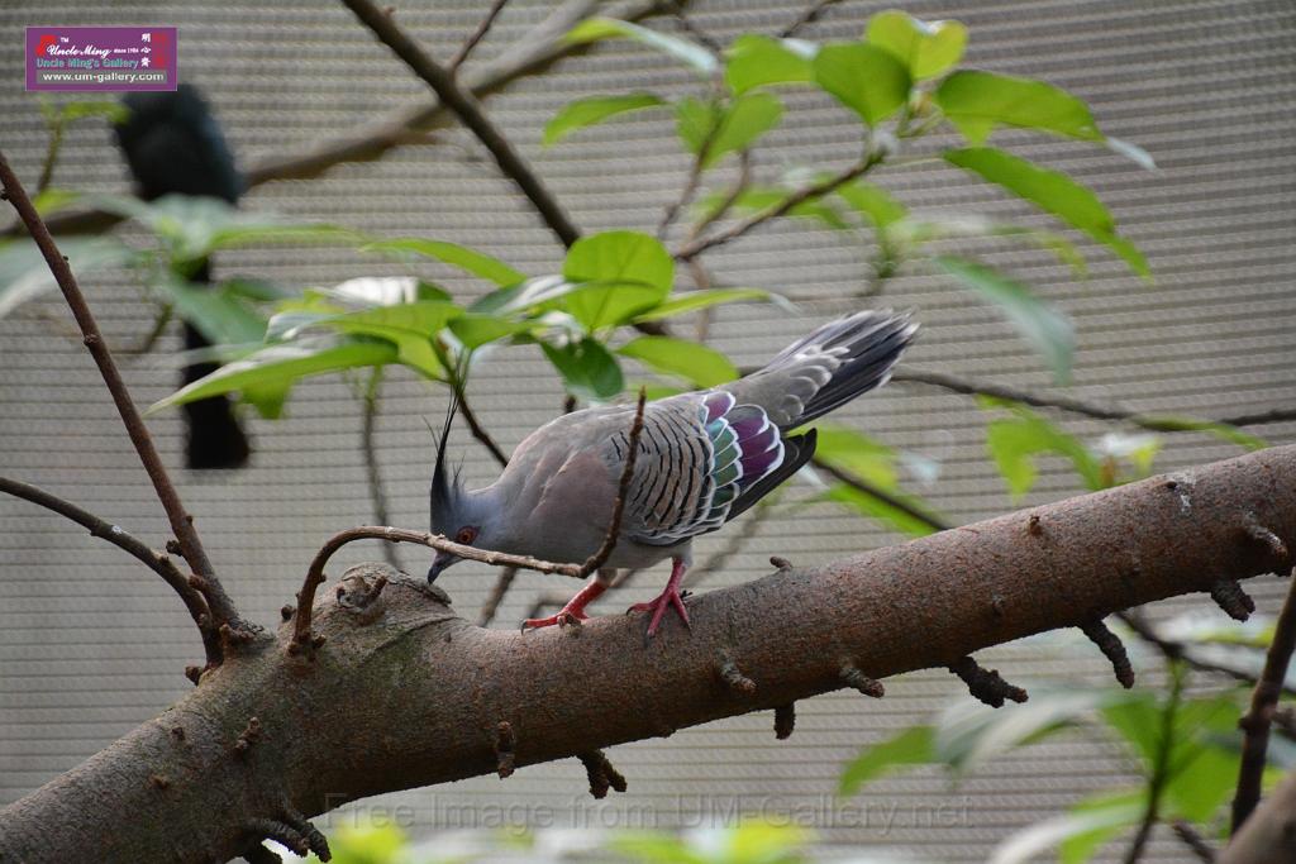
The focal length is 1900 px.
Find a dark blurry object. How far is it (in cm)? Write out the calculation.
Position in the image: (186, 170)
Opposite edges: (168, 92), (220, 468)
Size in pixels = sqrt((220 - 168)^2 + (468 - 92)^2) = 380 px
Real size: about 28.0 cm
Depth = focal length * real size / size in pixels = 1900 * 28.0 / 380 = 140.0 cm
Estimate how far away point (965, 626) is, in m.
0.905
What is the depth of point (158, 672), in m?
1.793
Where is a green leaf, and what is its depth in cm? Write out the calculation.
Position in the image: (281, 368)
Opposite edges: (147, 413), (390, 344)
Size in pixels = sqrt((390 - 147)^2 + (413 - 344)^2) = 253 px
Real size: about 13.4 cm
Depth = focal length * real size / size in pixels = 1900 * 13.4 / 253 = 100.6 cm
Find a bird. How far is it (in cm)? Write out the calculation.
Position in the image: (668, 466)
Opposite edges: (428, 574), (914, 337)
Size in pixels = sqrt((914 - 428)^2 + (574 - 337)^2) = 541 px
Real size: about 31.8 cm
Depth = focal length * real size / size in pixels = 1900 * 31.8 / 541 = 111.7 cm
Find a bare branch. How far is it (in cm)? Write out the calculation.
Position in the image: (781, 206)
Opposite edges: (679, 258), (885, 157)
Size in pixels = sqrt((885 - 679)^2 + (258 - 157)^2) = 229 px
Real size: about 14.6 cm
Depth = focal length * real size / size in pixels = 1900 * 14.6 / 229 = 121.1 cm
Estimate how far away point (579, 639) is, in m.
0.943
